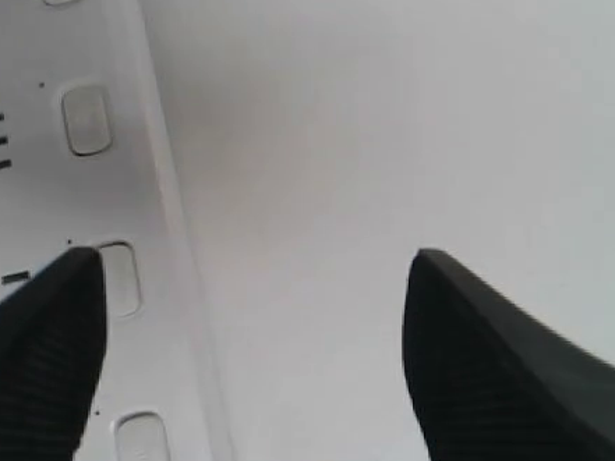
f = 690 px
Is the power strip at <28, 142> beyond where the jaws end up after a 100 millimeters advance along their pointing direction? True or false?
False.
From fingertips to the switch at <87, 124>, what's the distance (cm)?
8.4 centimeters.
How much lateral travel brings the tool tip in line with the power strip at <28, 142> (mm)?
Left by 58 millimeters.
